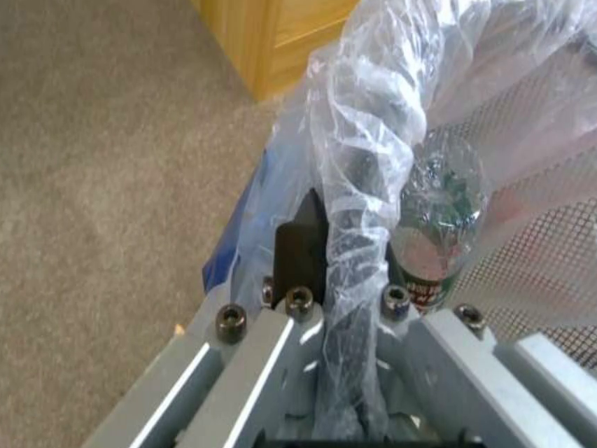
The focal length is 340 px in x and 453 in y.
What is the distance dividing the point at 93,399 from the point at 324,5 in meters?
0.534

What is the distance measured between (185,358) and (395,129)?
86 millimetres

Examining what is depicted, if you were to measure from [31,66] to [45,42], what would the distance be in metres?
0.052

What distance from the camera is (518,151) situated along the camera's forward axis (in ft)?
0.614

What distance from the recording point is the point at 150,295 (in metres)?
0.448

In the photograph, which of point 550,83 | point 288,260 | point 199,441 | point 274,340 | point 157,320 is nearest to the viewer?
point 199,441

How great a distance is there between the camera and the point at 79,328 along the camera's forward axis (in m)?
0.409

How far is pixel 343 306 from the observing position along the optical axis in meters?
0.107

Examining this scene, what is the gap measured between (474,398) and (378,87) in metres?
0.079

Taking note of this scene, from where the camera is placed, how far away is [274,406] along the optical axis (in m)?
0.083

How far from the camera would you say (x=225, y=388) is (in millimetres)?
74

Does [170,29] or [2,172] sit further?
[170,29]

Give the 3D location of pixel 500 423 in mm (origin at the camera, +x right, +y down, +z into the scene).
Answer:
(39, 29, 67)

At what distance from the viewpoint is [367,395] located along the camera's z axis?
0.103 metres

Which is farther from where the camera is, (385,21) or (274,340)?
(385,21)

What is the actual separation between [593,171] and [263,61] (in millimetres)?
487

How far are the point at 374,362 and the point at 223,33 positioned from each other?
64.8 centimetres

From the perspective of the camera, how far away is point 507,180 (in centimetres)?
20.1

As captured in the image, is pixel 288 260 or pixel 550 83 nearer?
pixel 288 260

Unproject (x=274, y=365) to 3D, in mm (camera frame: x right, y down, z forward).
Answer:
(-6, 25, 81)

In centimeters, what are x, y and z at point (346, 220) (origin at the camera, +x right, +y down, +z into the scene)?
(1.6, -0.1, 11.4)

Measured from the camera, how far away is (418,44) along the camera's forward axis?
4.95 inches

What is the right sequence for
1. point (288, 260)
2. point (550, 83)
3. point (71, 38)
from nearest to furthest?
point (288, 260) → point (550, 83) → point (71, 38)
